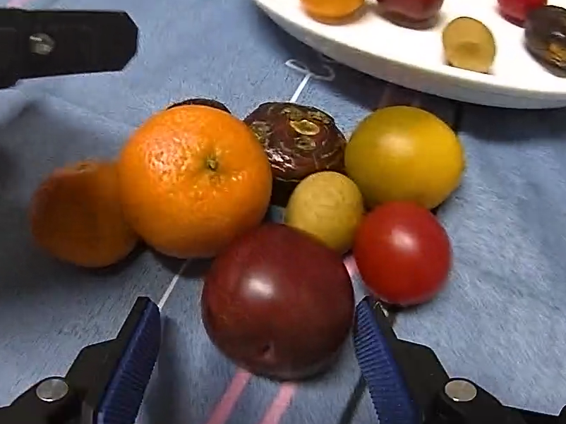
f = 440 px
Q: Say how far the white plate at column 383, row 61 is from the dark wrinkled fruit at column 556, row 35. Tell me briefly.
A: Approximately 10.7 centimeters.
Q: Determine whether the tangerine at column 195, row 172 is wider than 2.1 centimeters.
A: Yes
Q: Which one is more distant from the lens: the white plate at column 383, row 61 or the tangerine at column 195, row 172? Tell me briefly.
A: Probably the white plate.
